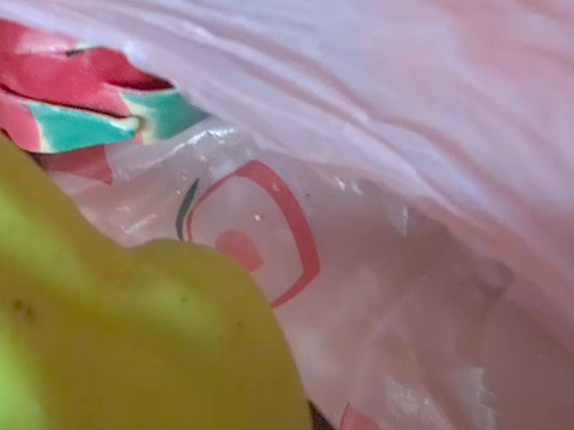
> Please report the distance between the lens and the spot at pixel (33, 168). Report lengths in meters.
0.077 m
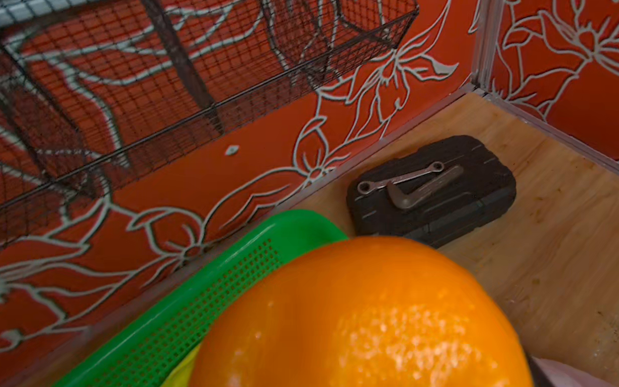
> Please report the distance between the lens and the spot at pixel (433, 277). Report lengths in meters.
0.066 m
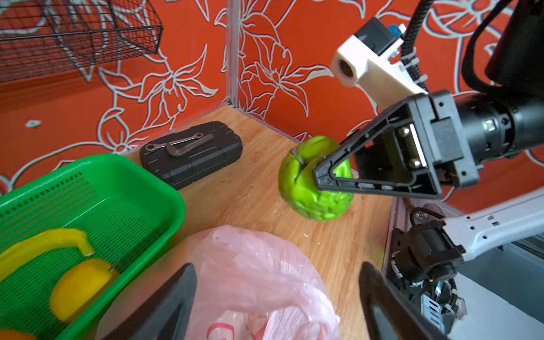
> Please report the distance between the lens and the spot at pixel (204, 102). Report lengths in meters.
0.754 m
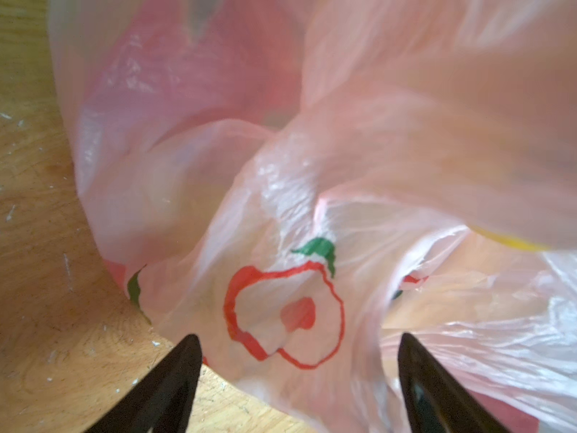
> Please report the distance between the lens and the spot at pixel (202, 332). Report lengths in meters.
0.116 m
